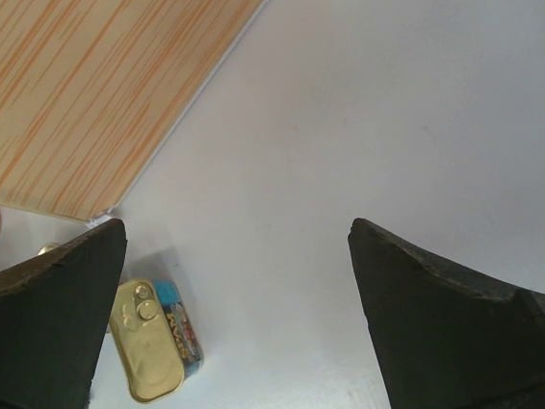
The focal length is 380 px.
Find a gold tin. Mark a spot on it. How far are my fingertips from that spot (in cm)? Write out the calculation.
Where the fingertips would meet: at (236, 228), depth ≈ 14.9 cm
Gold tin: at (148, 353), depth ≈ 32.2 cm
Ahead = object depth − fingertip depth = 32.2 − 14.9 = 17.3 cm
Right of the fingertips ≈ -7.7 cm
Down from the fingertips ≈ 12.8 cm
Total distance = √(ahead² + right² + down²) = √(17.3² + (-7.7)² + 12.8²) = 22.9 cm
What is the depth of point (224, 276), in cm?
36.6
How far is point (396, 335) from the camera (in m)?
0.107
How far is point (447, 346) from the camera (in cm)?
8.1
